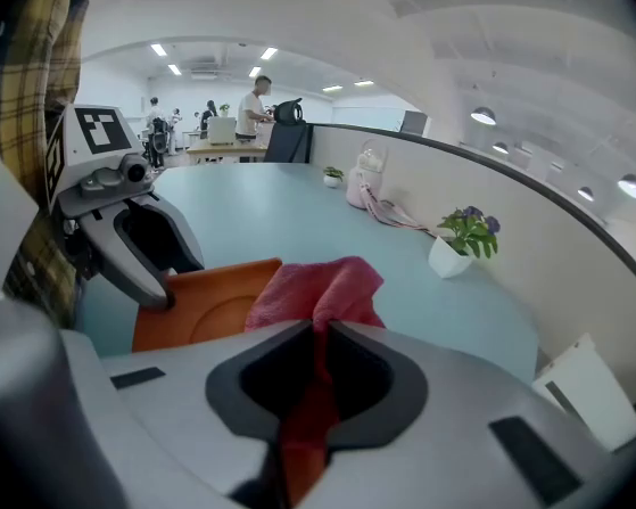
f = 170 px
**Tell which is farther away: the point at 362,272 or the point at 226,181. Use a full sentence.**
Measured from the camera, the farther of the point at 362,272 and the point at 226,181 is the point at 226,181.

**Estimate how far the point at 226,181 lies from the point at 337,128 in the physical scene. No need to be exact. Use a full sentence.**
The distance separating the point at 337,128 and the point at 226,181 is roughly 586 millimeters.

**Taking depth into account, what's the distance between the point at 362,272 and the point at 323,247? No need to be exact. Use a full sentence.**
From the point at 362,272 to the point at 323,247 it is 206 millimeters.

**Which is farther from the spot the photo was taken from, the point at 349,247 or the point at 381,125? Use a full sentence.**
Between the point at 349,247 and the point at 381,125, the object deeper in the scene is the point at 381,125.

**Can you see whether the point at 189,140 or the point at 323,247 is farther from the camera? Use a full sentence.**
Between the point at 189,140 and the point at 323,247, the one lying at greater depth is the point at 189,140.

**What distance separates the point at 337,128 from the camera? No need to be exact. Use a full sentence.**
From where the picture was taken, the point at 337,128 is about 709 millimeters away.

